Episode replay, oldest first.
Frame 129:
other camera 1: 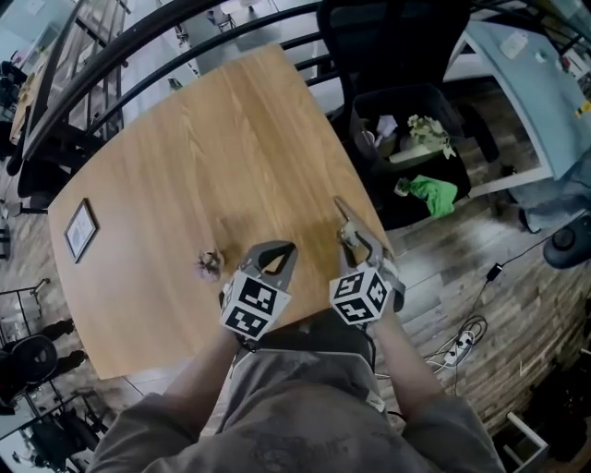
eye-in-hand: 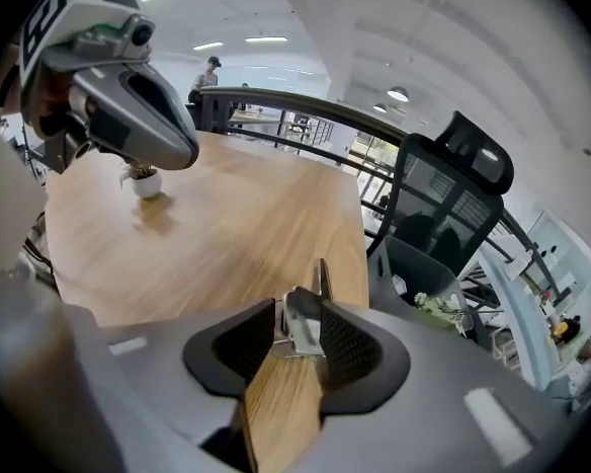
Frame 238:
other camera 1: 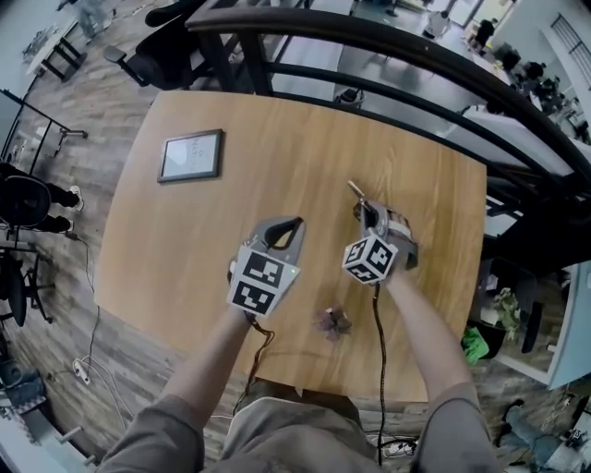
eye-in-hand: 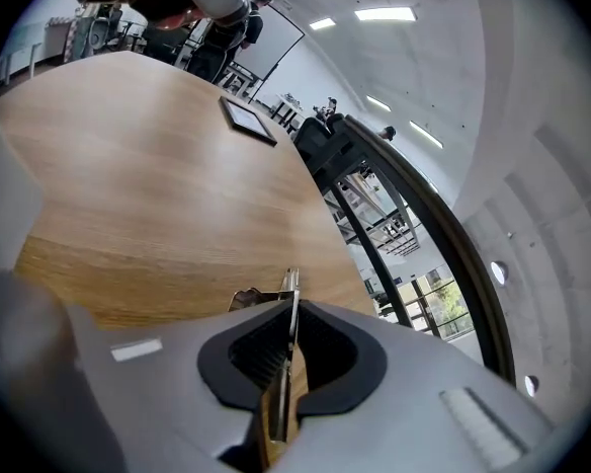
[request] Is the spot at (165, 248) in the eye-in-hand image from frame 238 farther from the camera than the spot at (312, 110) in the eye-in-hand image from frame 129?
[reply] No
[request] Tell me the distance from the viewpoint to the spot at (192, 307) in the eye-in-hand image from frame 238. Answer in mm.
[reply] Around 106 millimetres
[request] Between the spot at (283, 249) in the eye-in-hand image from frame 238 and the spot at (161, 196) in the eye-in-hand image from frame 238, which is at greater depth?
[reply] The spot at (283, 249) in the eye-in-hand image from frame 238
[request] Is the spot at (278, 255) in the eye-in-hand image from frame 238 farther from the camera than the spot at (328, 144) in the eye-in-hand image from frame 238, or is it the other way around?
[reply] The spot at (328, 144) in the eye-in-hand image from frame 238
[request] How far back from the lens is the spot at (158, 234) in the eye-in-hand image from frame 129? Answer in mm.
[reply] Around 181 millimetres
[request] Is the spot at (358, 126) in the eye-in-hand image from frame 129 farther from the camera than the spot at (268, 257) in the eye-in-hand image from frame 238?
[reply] Yes
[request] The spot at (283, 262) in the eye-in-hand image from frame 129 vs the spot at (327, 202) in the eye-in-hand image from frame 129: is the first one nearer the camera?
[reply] Yes
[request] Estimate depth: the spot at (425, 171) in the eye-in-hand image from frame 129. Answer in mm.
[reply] Around 378 millimetres
